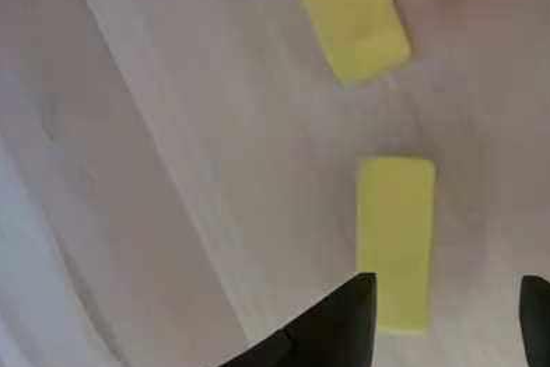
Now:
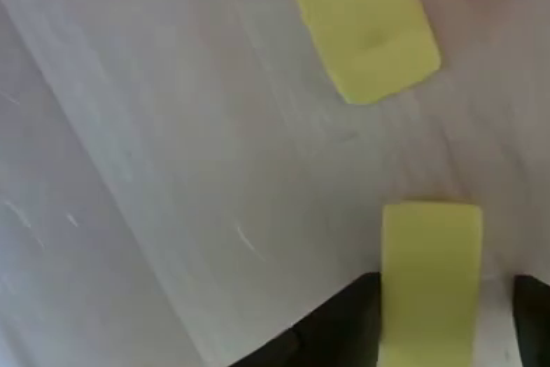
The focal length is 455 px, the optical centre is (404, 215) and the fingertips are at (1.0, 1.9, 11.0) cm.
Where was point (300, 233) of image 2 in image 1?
[298, 181]
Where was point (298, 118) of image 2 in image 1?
[302, 91]
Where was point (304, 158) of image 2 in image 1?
[305, 123]
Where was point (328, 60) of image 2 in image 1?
[325, 45]
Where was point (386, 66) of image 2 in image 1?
[370, 54]
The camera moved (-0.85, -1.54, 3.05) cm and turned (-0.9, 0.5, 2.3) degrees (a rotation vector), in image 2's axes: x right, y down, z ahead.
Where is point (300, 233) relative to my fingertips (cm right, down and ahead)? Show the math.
Same point in image 1: (298, 181)
Lens distortion: small
With the camera's turn undone = (298, 181) rotated by (0.9, -0.5, -2.3) degrees = (292, 178)
Disparity in y = 178 - 233 = -55 px
Pixels from centre = 178 - 215 = -37 px
Depth = (focal length * move down - pixels from centre * move ahead) / disparity = (455 * (-1.54) - (-37) * 3.05) / (-55) = (-700.7 - (-112.85)) / (-55) = -587.85 / (-55) = 10.7 cm
Right of the camera = (x - centre x) * depth / focal length = (300 - 404) * 10.7 / 455 = -2.4 cm
Down from the camera = (y - centre y) * depth / focal length = (233 - 215) * 10.7 / 455 = 0.4 cm
From the fingertips = (right, down, depth) - fingertips = (-2.4, 0.4, 10.7) - (1.0, 1.9, 11.0) = (-3.4, -1.5, -0.3) cm
Between the fingers? maybe
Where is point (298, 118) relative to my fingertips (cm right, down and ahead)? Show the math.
Same point in image 1: (302, 91)
Lens distortion: small
With the camera's turn undone = (302, 91) rotated by (0.9, -0.5, -2.3) degrees = (292, 87)
Disparity in y = 87 - 118 = -31 px
Pixels from centre = 87 - 215 = -128 px
Depth = (focal length * move down - pixels from centre * move ahead) / disparity = (455 * (-1.54) - (-128) * 3.05) / (-31) = (-700.7 - (-390.4)) / (-31) = -310.3 / (-31) = 10.0 cm
Right of the camera = (x - centre x) * depth / focal length = (298 - 404) * 10.0 / 455 = -2.3 cm
Down from the camera = (y - centre y) * depth / focal length = (118 - 215) * 10.0 / 455 = -2.1 cm
From the fingertips = (right, down, depth) - fingertips = (-2.3, -2.1, 10.0) - (1.0, 1.9, 11.0) = (-3.3, -4.0, -1.0) cm
Between the fingers? no
